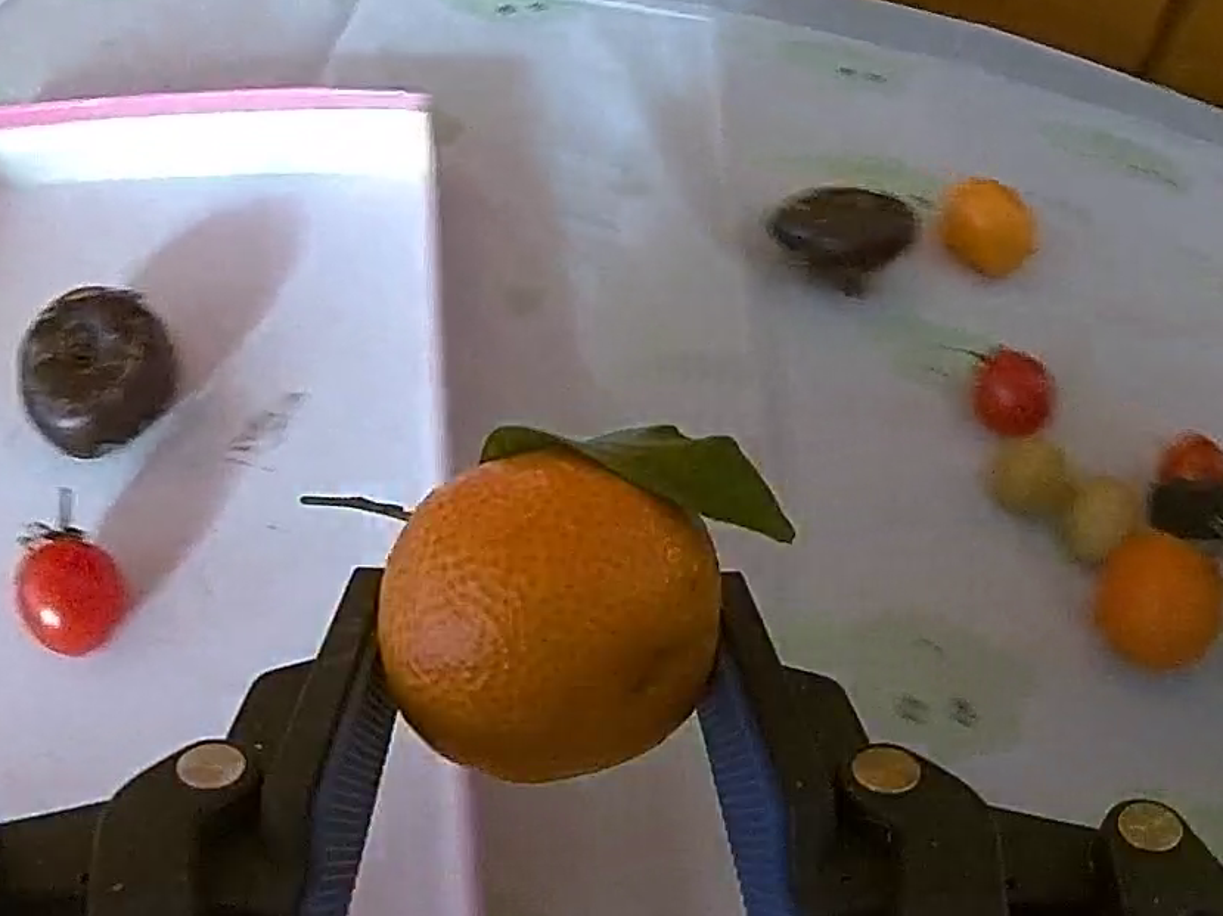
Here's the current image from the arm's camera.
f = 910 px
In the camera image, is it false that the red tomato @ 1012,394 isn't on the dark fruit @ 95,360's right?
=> Yes
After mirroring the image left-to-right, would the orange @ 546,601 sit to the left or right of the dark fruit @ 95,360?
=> Left
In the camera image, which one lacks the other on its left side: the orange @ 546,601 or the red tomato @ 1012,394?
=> The orange
